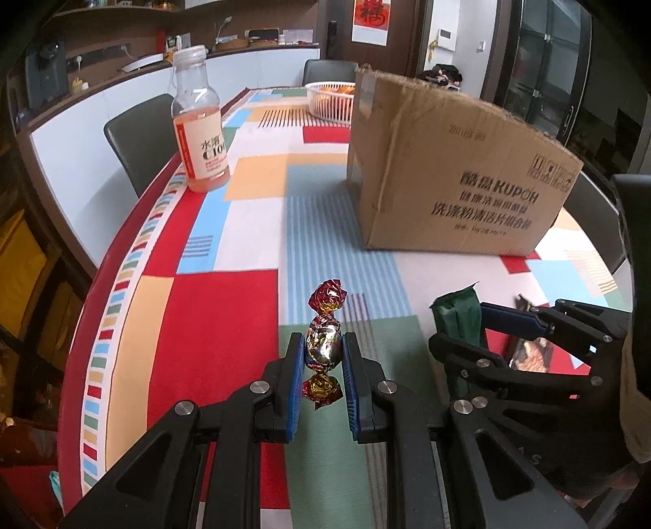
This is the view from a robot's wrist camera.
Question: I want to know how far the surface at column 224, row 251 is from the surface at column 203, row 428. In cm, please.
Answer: 19.1 centimetres.

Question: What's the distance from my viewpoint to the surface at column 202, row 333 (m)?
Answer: 0.173 metres.

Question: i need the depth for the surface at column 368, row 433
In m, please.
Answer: 0.064 metres.

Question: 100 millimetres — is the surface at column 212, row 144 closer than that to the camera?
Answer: No.

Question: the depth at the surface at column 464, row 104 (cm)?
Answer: 11.8 centimetres.

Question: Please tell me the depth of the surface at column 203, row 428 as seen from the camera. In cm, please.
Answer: 5.9 centimetres.

